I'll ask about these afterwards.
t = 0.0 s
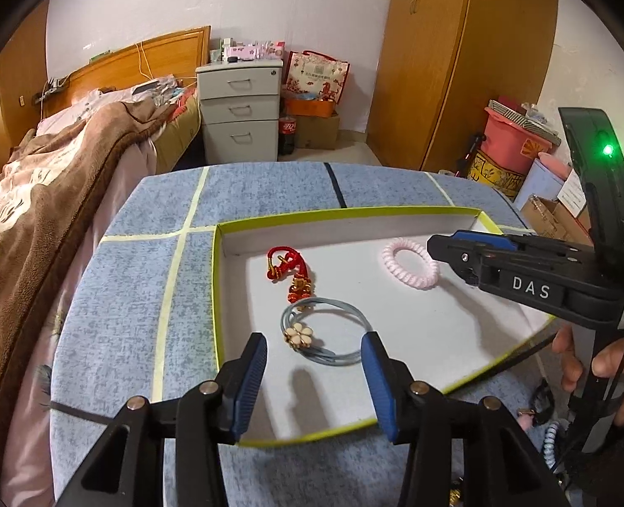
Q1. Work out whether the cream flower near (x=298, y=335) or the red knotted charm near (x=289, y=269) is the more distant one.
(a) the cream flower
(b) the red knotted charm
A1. (b)

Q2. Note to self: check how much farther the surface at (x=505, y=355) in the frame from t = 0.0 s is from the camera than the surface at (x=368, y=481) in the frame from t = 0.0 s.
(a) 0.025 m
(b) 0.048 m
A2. (a)

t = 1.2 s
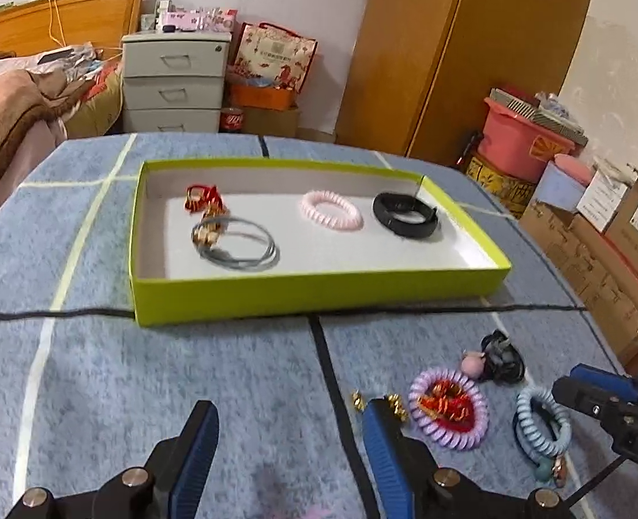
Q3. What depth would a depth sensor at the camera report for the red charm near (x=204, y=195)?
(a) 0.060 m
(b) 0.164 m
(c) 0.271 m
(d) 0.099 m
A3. (c)

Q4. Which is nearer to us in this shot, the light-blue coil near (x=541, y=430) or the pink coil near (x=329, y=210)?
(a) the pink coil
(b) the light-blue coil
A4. (b)

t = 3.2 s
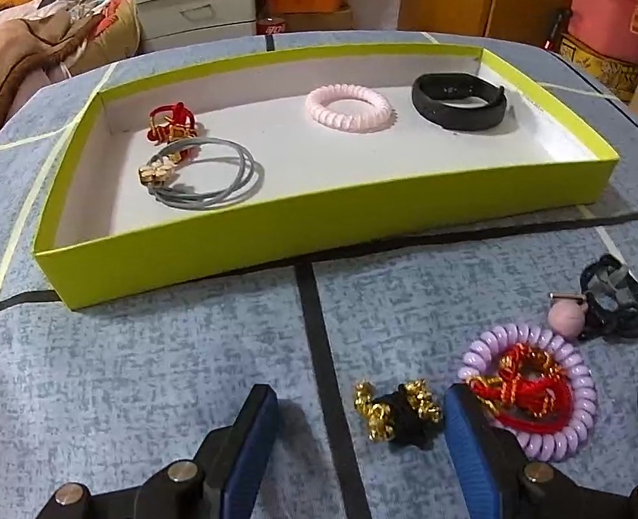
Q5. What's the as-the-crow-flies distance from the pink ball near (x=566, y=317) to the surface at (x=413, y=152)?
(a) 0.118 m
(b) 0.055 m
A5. (a)

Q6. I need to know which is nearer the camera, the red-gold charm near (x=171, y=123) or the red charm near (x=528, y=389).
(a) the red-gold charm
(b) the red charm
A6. (b)

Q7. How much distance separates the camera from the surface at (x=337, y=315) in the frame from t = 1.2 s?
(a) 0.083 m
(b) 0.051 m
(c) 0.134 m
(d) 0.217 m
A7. (d)

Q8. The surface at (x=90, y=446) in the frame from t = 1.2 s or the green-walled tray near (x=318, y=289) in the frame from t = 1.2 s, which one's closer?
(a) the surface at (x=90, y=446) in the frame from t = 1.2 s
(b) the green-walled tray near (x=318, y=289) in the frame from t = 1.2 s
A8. (a)

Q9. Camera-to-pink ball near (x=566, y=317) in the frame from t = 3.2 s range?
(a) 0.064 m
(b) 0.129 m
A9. (b)

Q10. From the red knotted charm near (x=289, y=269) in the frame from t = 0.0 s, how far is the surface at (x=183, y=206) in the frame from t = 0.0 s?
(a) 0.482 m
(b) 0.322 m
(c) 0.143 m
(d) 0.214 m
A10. (c)

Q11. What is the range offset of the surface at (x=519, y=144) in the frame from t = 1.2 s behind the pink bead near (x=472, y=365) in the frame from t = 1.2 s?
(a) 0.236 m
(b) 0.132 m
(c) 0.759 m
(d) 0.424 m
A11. (c)

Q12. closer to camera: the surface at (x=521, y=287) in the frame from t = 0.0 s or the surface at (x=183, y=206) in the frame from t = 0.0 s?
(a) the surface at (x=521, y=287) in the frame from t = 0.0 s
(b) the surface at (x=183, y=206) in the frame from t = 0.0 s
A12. (a)

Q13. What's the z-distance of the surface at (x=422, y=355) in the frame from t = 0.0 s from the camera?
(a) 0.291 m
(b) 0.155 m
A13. (b)

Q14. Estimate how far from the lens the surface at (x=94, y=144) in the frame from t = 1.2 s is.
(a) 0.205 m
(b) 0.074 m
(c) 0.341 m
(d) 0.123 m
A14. (c)

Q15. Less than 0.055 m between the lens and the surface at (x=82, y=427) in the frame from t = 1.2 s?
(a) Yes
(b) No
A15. (b)

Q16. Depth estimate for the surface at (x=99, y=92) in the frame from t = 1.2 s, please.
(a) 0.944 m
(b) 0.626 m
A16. (a)

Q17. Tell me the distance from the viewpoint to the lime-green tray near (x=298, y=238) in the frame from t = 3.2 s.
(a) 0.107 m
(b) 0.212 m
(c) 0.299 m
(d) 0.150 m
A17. (d)

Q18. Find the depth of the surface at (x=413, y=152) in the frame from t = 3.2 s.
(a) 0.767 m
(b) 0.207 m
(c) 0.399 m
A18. (b)

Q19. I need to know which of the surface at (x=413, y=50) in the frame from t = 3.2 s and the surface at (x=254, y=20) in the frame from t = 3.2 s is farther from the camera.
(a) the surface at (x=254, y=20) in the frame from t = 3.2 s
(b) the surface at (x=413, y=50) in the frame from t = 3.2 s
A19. (a)

